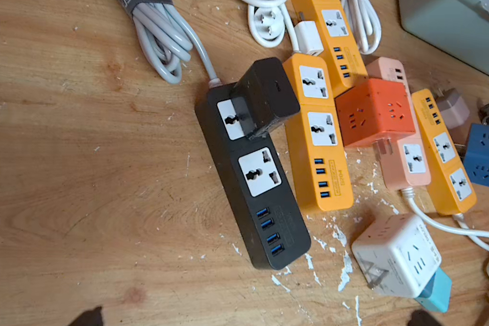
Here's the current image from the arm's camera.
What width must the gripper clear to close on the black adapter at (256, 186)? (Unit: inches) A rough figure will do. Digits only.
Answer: 2
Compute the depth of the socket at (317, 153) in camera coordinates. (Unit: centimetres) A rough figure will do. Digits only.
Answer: 32
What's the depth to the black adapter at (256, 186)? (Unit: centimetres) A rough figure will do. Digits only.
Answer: 28
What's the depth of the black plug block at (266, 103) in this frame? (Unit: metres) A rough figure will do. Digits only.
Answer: 0.25
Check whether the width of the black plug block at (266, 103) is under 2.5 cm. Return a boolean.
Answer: false
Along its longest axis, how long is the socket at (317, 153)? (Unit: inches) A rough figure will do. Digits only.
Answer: 6
